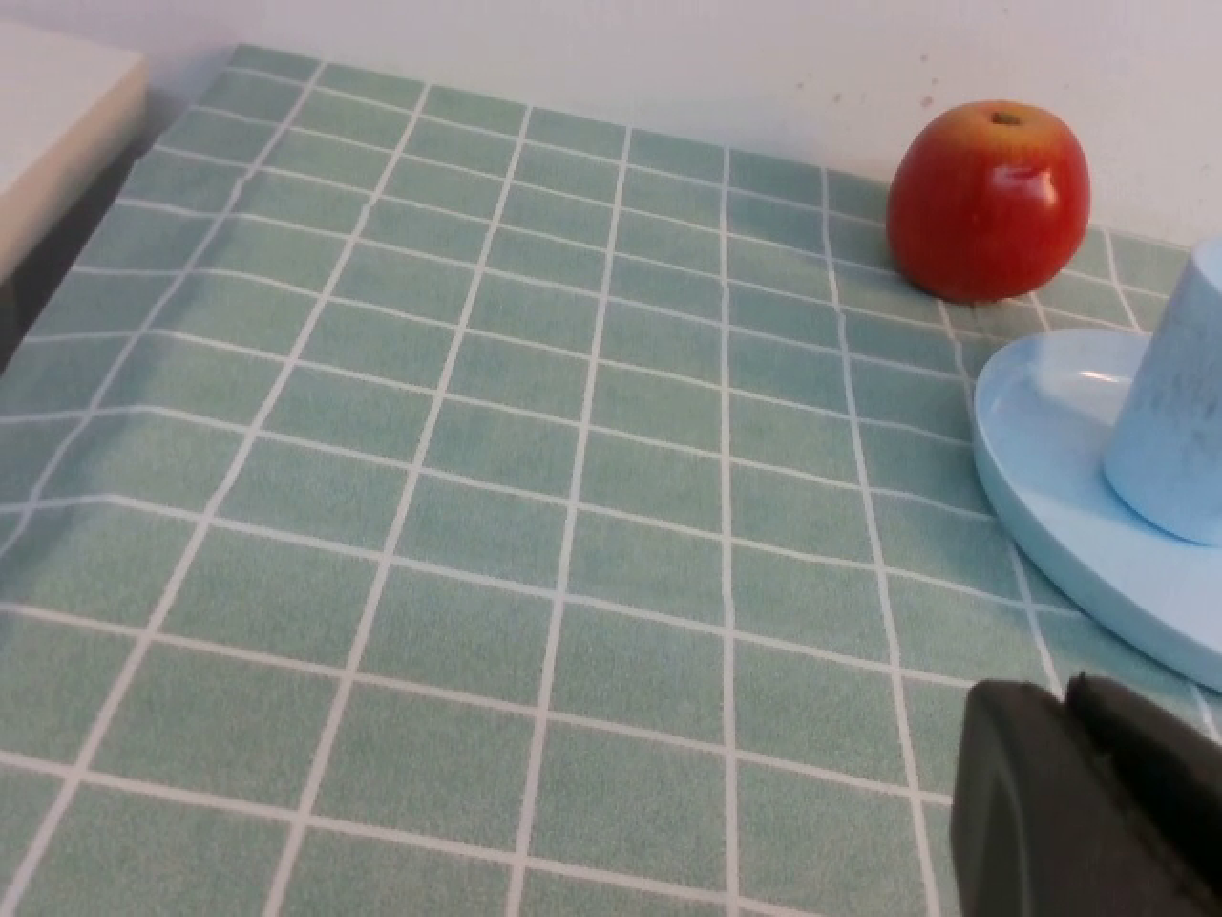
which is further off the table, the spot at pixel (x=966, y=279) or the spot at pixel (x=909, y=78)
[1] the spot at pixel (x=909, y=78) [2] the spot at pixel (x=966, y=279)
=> [1] the spot at pixel (x=909, y=78)
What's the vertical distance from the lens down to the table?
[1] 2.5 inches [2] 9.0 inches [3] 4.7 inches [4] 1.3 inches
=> [2] 9.0 inches
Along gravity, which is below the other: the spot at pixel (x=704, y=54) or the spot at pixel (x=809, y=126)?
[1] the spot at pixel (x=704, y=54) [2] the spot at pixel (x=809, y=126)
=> [2] the spot at pixel (x=809, y=126)
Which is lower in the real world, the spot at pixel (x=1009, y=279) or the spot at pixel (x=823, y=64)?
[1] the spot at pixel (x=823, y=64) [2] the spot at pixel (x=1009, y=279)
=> [2] the spot at pixel (x=1009, y=279)
